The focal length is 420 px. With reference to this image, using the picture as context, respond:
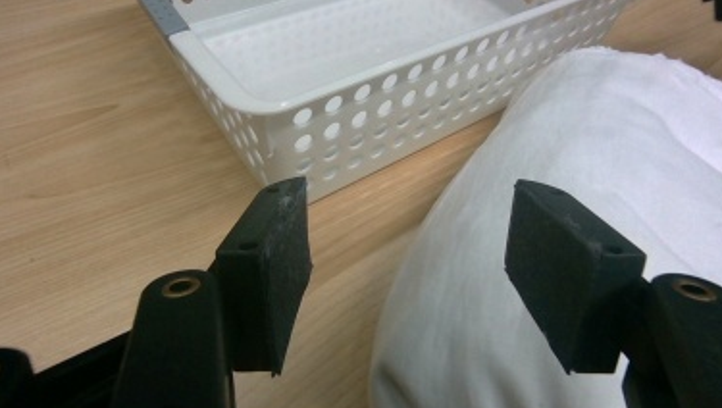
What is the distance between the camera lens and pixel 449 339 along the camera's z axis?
0.439ft

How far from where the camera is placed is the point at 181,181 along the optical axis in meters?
0.232

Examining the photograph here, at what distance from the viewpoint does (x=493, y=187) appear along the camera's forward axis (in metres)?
0.167

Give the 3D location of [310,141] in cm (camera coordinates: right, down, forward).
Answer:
(-2.2, -2.8, 18.4)

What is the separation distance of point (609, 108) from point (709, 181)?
4.8 cm

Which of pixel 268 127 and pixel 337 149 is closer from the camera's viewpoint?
pixel 268 127

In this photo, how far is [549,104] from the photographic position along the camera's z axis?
190 millimetres

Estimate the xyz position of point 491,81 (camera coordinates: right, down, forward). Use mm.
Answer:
(78, -73, 245)

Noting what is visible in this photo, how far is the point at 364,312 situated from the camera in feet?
0.644

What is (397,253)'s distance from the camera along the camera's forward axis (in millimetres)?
216

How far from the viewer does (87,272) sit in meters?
0.199

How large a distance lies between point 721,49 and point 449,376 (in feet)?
1.340

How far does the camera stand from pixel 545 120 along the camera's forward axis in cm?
18.3

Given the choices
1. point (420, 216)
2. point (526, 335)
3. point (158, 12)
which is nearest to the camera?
point (526, 335)

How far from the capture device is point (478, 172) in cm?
18.2

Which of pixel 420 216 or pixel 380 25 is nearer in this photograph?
pixel 420 216

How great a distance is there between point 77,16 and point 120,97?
107mm

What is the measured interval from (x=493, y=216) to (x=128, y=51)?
281 millimetres

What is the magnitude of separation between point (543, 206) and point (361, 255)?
13.4 cm

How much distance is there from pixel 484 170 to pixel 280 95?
0.506 feet

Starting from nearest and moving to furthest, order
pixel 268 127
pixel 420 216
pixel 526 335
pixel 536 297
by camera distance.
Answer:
pixel 536 297 → pixel 526 335 → pixel 268 127 → pixel 420 216

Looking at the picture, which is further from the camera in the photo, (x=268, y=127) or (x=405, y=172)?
(x=405, y=172)

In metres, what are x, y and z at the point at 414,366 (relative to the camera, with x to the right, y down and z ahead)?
(0.018, 0.053, 0.136)
